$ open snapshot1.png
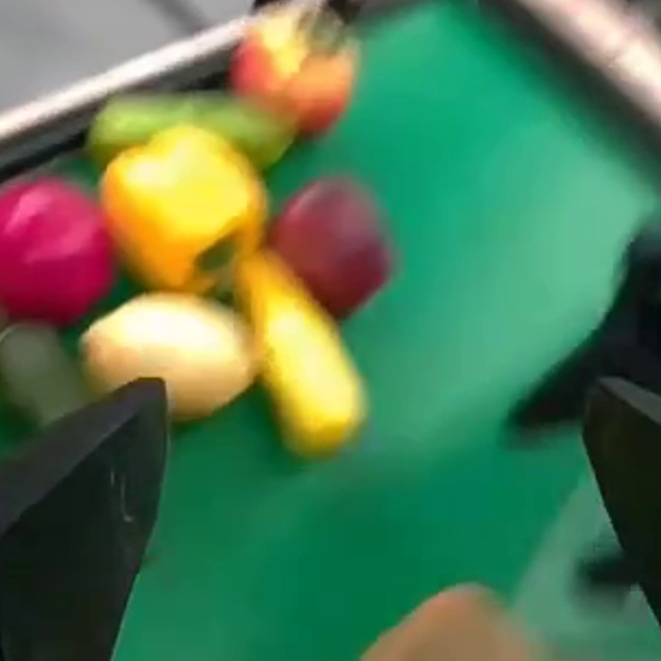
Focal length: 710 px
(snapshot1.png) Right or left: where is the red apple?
Left
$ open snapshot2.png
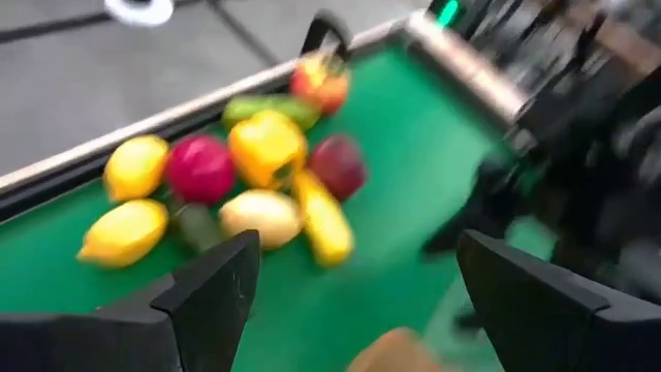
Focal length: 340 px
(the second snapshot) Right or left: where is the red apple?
Left
